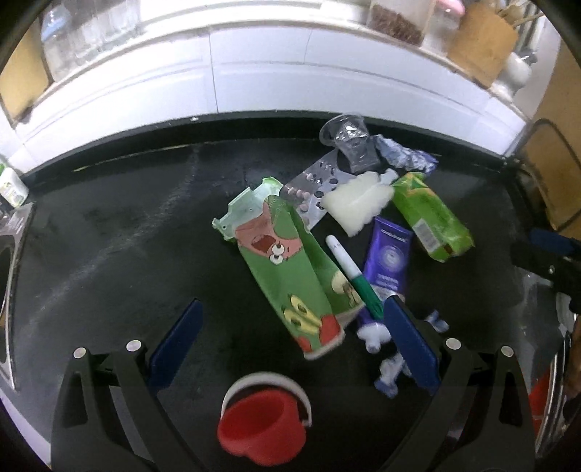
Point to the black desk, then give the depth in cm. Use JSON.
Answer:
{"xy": [120, 247], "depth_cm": 20.8}

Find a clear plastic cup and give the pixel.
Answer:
[350, 145]

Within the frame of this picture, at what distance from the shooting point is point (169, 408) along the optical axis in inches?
5.53

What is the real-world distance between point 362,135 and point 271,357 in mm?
267

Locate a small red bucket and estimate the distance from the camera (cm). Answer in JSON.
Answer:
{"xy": [263, 423], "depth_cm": 11.2}

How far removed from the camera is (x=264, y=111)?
27.2 cm

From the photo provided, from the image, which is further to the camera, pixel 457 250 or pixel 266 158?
pixel 266 158

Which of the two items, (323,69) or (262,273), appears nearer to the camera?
(262,273)

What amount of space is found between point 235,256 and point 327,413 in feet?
0.59

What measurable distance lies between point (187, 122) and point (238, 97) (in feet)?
0.26

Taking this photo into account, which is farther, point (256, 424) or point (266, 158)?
point (266, 158)

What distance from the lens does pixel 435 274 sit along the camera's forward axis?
0.23 meters

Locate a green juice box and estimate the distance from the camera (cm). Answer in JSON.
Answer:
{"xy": [430, 214], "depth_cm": 21.9}

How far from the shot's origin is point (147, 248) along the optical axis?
0.695 feet

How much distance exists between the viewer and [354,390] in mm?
167

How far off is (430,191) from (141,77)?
0.39 metres

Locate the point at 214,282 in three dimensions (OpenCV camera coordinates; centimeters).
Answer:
(-7.5, 4.5, 20.5)

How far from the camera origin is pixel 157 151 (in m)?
0.28

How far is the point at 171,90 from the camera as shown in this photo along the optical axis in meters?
0.22

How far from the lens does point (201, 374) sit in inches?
6.42

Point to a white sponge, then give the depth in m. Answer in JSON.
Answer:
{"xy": [358, 203], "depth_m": 0.224}

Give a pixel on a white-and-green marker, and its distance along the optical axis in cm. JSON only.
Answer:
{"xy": [354, 276], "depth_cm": 20.1}

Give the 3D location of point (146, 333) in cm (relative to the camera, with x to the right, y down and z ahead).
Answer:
(-14.3, 9.6, 17.2)
